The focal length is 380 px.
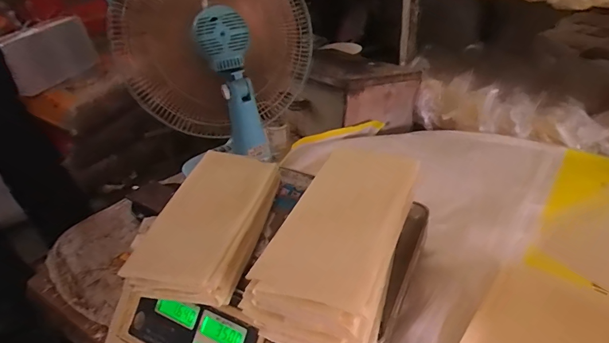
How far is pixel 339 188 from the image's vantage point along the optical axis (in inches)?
18.84

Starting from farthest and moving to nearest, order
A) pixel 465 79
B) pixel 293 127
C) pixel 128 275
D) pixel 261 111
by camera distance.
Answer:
pixel 293 127, pixel 465 79, pixel 261 111, pixel 128 275

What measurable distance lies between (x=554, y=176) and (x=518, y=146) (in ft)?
0.417

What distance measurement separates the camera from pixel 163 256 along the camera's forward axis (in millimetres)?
456

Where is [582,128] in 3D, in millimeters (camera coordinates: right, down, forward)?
(568, -88, 785)

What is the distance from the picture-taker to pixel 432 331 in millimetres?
480

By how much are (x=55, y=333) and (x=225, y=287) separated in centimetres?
78.5

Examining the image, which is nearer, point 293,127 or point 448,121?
point 448,121

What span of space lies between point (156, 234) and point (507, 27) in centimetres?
114.4

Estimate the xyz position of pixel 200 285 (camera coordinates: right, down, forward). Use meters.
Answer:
(-0.113, 0.125, 0.419)

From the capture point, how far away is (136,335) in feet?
1.630

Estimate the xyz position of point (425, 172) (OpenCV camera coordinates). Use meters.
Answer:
(0.236, 0.003, 0.751)

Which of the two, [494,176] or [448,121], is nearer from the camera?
[494,176]

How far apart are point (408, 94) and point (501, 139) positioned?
25.8 cm

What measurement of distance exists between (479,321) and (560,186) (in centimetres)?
33.8

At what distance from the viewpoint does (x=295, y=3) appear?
0.858m

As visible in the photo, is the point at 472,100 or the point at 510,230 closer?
the point at 510,230

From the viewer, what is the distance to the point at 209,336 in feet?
1.538

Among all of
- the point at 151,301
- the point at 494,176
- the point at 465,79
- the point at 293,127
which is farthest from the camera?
the point at 293,127

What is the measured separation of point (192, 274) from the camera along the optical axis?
43.1cm

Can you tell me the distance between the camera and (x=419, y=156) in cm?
80.9

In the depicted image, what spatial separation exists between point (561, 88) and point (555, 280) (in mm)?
525

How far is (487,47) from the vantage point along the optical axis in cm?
117.3
